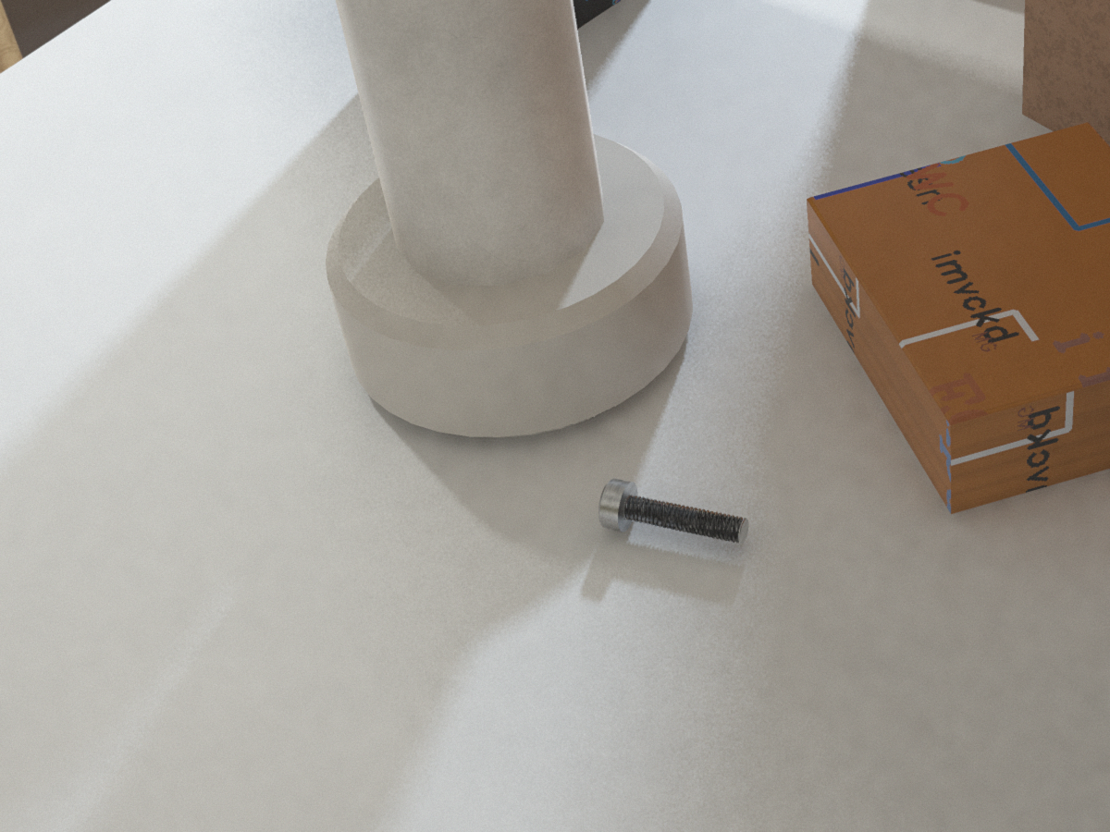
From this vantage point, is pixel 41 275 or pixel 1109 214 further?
pixel 41 275

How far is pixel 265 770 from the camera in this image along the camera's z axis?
0.390 metres

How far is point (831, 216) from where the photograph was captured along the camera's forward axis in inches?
17.92

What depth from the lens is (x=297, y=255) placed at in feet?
1.717

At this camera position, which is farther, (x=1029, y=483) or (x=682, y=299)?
(x=682, y=299)

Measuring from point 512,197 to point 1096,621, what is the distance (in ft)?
0.511

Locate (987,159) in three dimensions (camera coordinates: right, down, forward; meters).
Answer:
(0.105, -0.063, 0.463)

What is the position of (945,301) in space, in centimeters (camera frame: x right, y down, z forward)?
(8.8, -2.6, 42.6)

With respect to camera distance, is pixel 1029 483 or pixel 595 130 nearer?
pixel 1029 483

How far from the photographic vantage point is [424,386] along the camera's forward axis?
1.462 feet

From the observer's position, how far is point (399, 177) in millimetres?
432

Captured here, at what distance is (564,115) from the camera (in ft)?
1.392

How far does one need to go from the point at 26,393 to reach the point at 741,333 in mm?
186

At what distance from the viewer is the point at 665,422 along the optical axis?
0.451 m

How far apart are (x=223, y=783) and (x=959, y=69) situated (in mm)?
297

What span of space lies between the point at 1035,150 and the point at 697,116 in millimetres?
114

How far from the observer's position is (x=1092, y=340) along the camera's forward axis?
40.9 cm

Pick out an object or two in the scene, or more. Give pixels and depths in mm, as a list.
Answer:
- box (981,309): 422 mm
